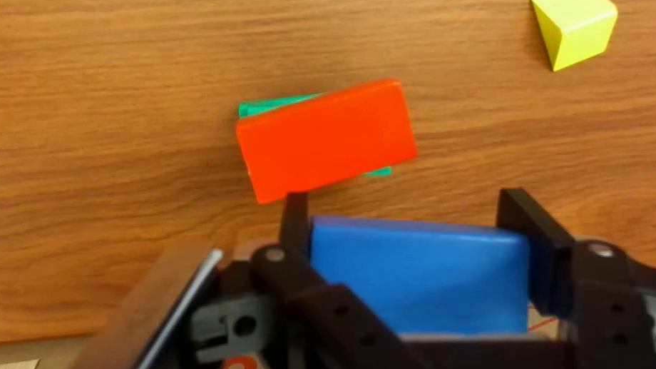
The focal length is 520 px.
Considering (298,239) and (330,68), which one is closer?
(298,239)

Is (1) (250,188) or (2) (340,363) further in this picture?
(1) (250,188)

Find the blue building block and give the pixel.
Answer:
[425, 278]

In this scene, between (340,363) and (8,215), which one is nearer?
(340,363)

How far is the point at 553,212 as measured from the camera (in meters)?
0.290

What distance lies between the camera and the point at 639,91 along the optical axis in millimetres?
280

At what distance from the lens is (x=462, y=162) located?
0.918 feet

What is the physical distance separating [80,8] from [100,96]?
0.043 meters

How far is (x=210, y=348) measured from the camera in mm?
112

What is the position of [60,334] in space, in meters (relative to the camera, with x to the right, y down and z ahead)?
(-0.142, 0.079, 0.280)

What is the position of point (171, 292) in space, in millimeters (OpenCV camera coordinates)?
(-31, 21, 104)

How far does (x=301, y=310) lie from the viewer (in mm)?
95

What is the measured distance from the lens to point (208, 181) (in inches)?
10.61

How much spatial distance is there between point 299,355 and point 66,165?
20.8cm

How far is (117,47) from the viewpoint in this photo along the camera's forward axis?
252 mm

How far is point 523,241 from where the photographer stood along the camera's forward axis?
0.468 ft

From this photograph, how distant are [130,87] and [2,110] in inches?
2.46

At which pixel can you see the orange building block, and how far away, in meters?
(328, 140), 0.182 meters

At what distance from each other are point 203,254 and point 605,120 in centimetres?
24.6
